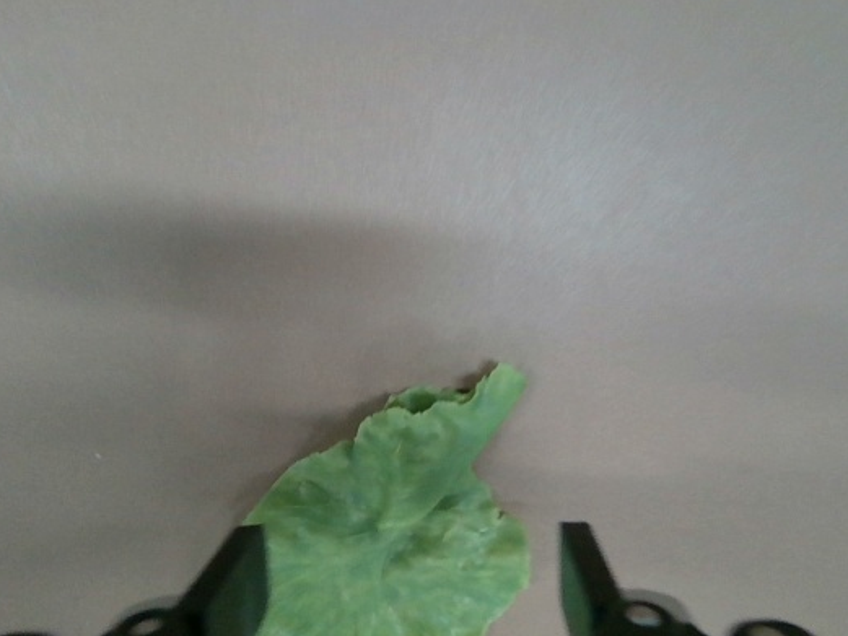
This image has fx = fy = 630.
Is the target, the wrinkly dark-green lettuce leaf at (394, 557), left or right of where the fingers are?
Hmm, left.
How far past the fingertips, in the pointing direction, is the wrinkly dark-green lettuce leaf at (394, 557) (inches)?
3 in more.
